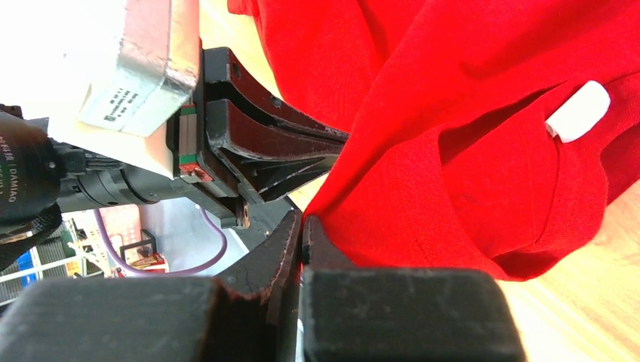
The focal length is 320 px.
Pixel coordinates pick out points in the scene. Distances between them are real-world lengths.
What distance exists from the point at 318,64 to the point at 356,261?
19.7 cm

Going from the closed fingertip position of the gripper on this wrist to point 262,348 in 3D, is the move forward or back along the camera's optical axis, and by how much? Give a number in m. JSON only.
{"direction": "back", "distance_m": 0.085}

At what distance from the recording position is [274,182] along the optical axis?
20.6 cm

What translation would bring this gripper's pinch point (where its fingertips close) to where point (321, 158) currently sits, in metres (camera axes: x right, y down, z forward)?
(0.009, -0.031, 0.056)

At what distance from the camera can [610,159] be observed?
0.578 ft

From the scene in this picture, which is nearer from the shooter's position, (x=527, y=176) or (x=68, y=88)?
(x=68, y=88)

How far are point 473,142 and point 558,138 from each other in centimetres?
4.6

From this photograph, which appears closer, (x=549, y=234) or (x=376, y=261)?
(x=376, y=261)

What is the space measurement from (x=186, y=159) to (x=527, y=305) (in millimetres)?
237

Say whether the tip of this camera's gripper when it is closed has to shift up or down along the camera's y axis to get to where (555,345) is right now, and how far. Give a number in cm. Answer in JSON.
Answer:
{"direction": "down", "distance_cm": 9.2}

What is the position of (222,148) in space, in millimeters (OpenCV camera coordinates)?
(-42, -14, 144)

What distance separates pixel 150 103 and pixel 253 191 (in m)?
0.10

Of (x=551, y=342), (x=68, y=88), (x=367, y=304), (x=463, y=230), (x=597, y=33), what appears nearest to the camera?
(x=367, y=304)

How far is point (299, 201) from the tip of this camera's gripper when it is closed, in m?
0.22

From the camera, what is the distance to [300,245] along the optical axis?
0.11 metres

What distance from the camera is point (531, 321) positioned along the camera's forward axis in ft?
0.72

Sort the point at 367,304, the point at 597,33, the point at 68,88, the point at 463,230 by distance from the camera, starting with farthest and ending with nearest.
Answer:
1. the point at 597,33
2. the point at 463,230
3. the point at 68,88
4. the point at 367,304

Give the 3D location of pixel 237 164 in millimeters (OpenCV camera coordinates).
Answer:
(-40, -8, 162)

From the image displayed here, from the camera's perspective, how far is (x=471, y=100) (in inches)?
6.76

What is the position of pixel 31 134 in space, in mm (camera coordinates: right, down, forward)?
(-125, -19, 140)

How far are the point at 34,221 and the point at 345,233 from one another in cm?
14.4

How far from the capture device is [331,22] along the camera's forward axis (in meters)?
0.27

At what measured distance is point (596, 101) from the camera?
16.4cm

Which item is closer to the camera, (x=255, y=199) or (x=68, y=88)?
(x=68, y=88)

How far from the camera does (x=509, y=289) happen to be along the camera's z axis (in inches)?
8.92

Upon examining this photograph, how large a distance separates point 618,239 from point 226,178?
0.22 meters

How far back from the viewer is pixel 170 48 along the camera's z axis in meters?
0.09
